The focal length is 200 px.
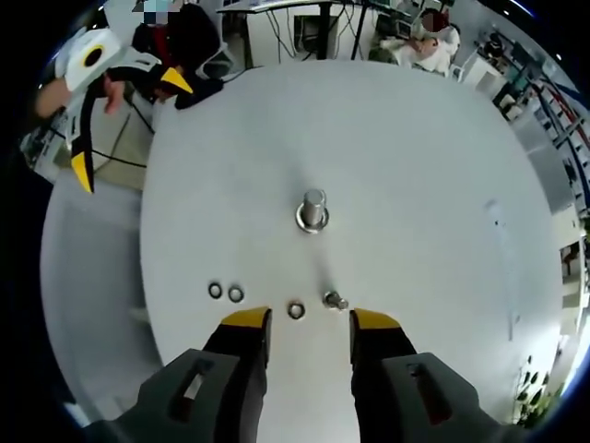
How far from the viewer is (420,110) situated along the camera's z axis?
0.298m

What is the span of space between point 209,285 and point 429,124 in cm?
45.3

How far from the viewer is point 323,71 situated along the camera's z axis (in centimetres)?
32.3

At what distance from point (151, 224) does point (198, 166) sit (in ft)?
0.362

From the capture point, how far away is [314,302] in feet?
0.645

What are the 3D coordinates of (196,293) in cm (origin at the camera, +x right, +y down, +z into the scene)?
(-12.3, 7.9, 19.7)

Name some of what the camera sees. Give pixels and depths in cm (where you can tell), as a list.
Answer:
- large bolt [312,210]: 17.2 cm
- small bolt [334,299]

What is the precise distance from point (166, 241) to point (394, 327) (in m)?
0.264

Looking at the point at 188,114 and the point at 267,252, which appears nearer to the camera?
the point at 267,252

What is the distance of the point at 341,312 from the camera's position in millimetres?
193

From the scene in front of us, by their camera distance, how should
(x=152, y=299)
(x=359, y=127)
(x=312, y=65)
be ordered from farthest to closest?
(x=312, y=65) → (x=359, y=127) → (x=152, y=299)

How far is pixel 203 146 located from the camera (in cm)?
25.9

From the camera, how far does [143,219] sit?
22.5 centimetres

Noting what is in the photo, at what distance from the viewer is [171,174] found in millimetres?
245

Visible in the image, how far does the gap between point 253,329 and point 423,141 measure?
0.357m

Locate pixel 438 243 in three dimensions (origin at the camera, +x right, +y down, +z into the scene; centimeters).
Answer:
(18.3, 2.3, 21.6)

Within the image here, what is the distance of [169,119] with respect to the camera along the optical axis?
28.6cm

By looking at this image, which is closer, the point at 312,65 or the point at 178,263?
the point at 178,263
